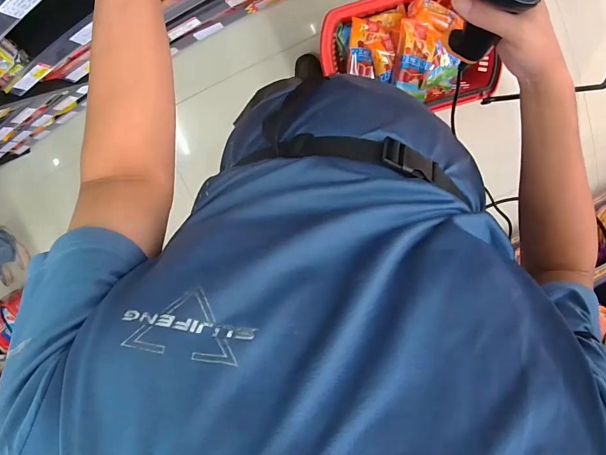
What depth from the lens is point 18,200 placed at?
1.805m

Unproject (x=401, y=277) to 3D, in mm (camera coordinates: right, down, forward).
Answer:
(64, 34, 252)

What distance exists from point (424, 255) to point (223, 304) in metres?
0.141

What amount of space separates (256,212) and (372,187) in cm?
9.0

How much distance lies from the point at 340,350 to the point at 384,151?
7.34 inches

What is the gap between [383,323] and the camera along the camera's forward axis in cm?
22.4

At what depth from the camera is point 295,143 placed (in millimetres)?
355

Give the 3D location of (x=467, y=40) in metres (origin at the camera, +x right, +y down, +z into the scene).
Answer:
(0.162, -0.168, 0.322)

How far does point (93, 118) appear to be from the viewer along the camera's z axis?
0.290 m

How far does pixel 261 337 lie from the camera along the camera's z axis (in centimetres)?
20.4

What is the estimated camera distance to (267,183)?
31.7 centimetres

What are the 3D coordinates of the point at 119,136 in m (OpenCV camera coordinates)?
(-0.148, -0.071, 0.290)

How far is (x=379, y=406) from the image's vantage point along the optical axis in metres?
0.185

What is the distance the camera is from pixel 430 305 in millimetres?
239

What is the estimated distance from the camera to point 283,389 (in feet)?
0.600
